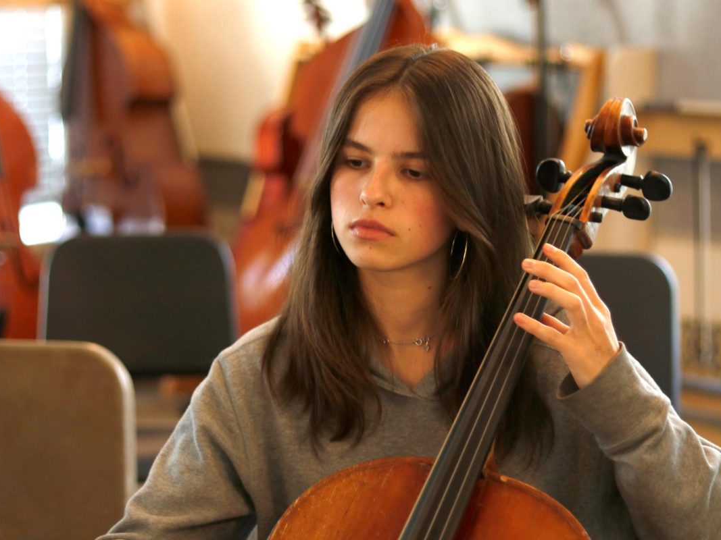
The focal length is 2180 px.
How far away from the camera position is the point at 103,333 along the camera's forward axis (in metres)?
4.34

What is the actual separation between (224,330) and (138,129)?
3.61 metres

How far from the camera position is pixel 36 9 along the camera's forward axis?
8094 mm

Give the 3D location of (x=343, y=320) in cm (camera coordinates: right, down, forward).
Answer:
(-2, 6, 240)

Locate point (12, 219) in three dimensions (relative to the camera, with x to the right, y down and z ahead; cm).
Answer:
(-87, -13, 545)

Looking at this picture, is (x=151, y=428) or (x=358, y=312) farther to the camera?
(x=151, y=428)

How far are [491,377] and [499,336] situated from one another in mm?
58

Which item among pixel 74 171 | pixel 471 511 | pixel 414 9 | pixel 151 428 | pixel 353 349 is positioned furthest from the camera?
pixel 74 171

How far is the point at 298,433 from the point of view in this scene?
2.33m

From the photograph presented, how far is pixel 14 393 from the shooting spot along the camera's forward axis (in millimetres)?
3032

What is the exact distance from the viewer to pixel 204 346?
4432mm

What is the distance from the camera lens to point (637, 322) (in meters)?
3.45

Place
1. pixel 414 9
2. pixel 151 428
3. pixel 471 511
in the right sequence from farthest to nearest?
pixel 414 9 → pixel 151 428 → pixel 471 511

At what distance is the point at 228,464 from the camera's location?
2.31 meters

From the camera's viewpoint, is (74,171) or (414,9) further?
(74,171)

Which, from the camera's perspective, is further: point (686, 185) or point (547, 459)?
point (686, 185)

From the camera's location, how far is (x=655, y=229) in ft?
20.4

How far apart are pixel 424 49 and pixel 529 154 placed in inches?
152

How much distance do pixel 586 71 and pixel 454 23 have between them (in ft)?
3.54

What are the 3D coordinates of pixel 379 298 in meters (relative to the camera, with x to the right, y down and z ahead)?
(0.02, 0.03, 2.39)

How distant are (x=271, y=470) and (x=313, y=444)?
6 cm

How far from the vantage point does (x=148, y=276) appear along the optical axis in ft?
14.4

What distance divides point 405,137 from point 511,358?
29 centimetres
